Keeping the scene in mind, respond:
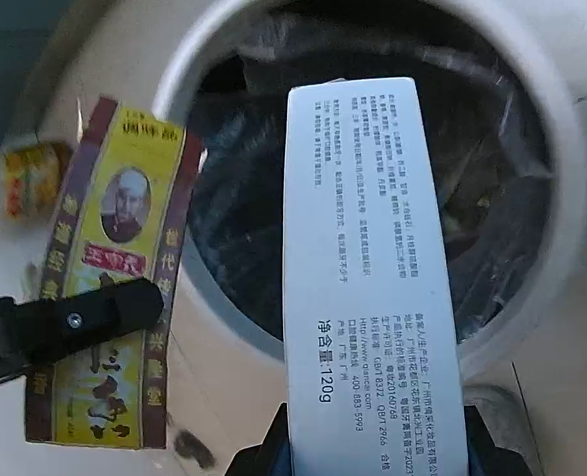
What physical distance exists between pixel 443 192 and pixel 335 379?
0.144 m

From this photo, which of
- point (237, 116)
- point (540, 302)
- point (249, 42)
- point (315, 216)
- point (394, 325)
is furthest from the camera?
point (237, 116)

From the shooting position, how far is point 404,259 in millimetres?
98

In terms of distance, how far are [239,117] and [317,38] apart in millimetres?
69

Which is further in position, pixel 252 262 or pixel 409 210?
pixel 252 262

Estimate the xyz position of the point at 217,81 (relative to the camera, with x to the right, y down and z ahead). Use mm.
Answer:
(-48, -93, 222)

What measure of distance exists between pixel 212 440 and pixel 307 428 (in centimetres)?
66.4

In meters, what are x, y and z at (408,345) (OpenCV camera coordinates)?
(0.027, 0.025, 0.089)

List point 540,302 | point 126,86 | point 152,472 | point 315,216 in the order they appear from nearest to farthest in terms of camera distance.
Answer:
1. point 315,216
2. point 540,302
3. point 126,86
4. point 152,472

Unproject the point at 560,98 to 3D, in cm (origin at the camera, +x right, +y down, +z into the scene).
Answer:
(11.8, -7.2, 15.0)

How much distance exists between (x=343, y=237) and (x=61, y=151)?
0.874m

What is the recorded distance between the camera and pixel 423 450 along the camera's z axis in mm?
80

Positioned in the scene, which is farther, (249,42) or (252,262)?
(252,262)

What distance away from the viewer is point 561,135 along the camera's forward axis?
0.151 metres

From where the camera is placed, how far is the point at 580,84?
23.2 cm

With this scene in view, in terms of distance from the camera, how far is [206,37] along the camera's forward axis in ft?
0.643

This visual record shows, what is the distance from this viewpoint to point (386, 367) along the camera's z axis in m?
0.088

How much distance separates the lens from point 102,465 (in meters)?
0.742

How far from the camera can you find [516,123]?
0.579 ft

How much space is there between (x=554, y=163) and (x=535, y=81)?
41 mm

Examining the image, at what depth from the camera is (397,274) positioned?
0.096 metres

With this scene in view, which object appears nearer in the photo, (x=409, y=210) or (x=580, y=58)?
(x=409, y=210)

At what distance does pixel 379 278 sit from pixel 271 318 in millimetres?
165
